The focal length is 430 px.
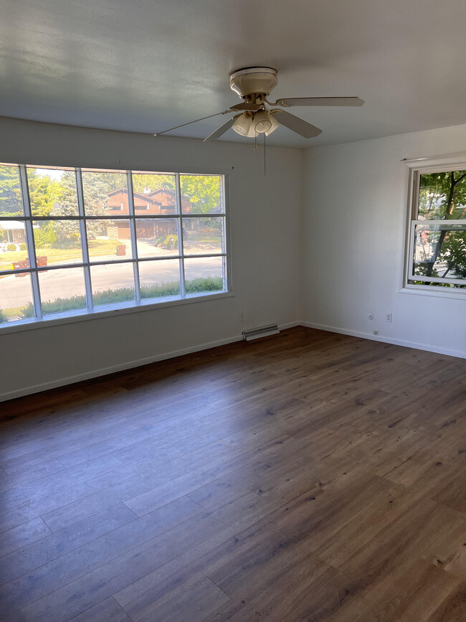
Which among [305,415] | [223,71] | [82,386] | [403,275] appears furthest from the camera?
[403,275]

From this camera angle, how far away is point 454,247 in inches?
188

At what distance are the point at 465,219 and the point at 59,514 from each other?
15.3ft

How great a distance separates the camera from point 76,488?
8.64 feet

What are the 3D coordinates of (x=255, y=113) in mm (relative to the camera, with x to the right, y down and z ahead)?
(142, -1242, 2684)

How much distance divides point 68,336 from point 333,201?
380 cm

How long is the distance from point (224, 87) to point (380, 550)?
9.72ft

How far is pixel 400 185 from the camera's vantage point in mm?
5047

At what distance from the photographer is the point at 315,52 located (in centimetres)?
238

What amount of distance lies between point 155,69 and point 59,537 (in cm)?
269

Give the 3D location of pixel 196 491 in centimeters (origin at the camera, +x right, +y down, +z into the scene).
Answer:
(-22, 109, 256)

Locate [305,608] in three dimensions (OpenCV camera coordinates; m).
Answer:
(0.30, 1.23, 1.77)

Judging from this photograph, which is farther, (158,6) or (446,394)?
(446,394)

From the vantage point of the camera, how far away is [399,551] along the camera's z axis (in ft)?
6.79

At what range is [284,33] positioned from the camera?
2.12 m

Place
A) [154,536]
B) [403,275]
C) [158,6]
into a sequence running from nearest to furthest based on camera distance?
1. [158,6]
2. [154,536]
3. [403,275]

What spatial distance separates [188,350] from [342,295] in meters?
2.27

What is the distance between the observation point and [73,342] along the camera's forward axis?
4.33m

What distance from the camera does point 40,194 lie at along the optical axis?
4008 mm

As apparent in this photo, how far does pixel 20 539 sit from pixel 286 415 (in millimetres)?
2068

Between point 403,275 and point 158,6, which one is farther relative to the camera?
point 403,275

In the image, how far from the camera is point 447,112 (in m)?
3.90

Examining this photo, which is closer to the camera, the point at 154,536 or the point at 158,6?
the point at 158,6
